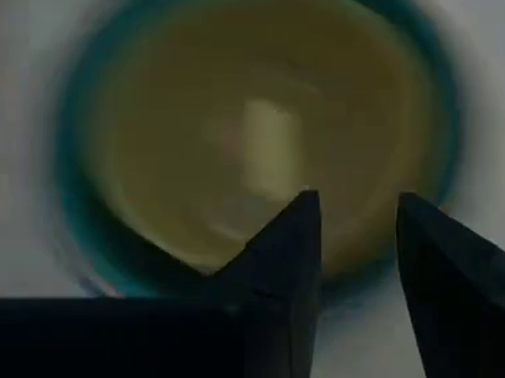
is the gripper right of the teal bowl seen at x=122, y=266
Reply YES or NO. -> YES
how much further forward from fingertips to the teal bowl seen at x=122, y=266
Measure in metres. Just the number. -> 0.014
